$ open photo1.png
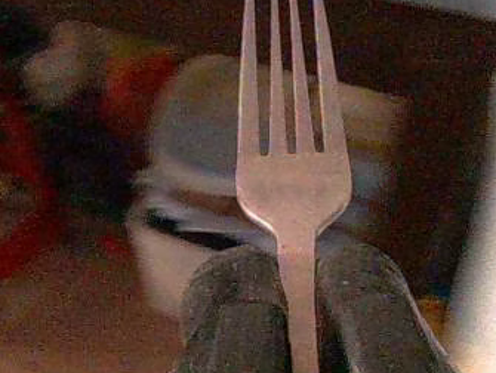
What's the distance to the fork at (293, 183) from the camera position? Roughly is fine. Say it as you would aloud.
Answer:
Five inches.
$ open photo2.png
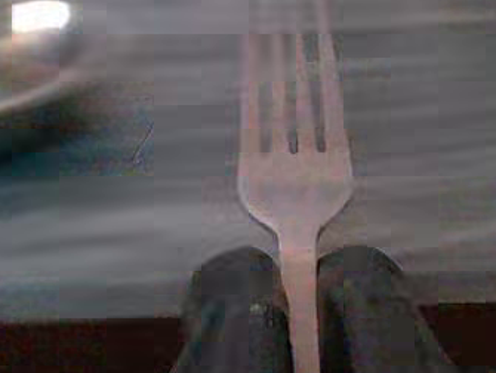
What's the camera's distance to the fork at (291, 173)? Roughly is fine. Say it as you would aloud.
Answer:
Five inches.
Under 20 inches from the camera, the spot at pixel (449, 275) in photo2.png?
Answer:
Yep.
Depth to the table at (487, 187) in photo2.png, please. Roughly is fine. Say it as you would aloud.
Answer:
Eight inches.
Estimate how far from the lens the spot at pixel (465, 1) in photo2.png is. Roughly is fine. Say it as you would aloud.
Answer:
Seventeen inches.
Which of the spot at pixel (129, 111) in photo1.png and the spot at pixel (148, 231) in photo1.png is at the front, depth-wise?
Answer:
The spot at pixel (148, 231) in photo1.png.
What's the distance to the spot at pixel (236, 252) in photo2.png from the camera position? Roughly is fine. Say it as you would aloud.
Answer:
Four inches.
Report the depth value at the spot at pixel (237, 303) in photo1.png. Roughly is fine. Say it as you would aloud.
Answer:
Three inches.
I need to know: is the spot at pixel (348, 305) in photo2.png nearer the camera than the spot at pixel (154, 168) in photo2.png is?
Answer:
Yep.
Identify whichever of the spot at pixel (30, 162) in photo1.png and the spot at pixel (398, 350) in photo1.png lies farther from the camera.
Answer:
The spot at pixel (30, 162) in photo1.png.
